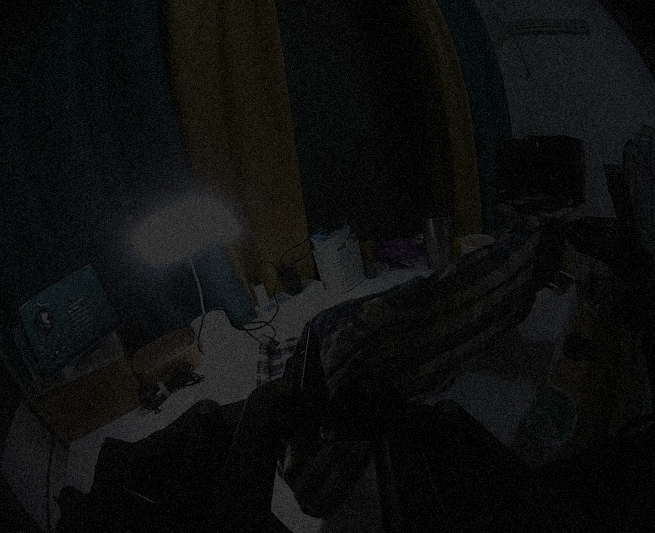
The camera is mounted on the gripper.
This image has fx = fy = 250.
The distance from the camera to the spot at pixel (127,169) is thirty-five centimetres.
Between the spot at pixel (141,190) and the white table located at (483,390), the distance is sixty-nine centimetres.
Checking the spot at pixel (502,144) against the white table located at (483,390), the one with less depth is the white table located at (483,390).
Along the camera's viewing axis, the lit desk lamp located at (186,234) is thirty-eight centimetres out.
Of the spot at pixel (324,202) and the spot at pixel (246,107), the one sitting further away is the spot at pixel (324,202).
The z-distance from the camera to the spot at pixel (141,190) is thirty-eight centimetres.
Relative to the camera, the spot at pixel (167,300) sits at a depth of forty-nine centimetres.
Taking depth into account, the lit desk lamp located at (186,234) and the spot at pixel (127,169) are twenty-two centimetres apart.
